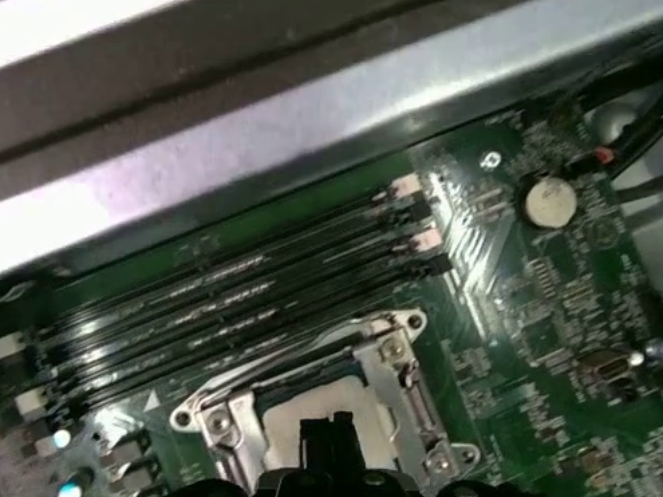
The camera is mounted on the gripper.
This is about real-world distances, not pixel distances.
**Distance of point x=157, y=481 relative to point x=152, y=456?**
0.009 m

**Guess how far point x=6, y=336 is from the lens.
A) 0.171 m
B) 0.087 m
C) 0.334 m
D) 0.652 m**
A

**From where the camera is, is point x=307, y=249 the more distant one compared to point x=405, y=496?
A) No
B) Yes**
B

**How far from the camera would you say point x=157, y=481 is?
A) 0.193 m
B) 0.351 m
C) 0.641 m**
A

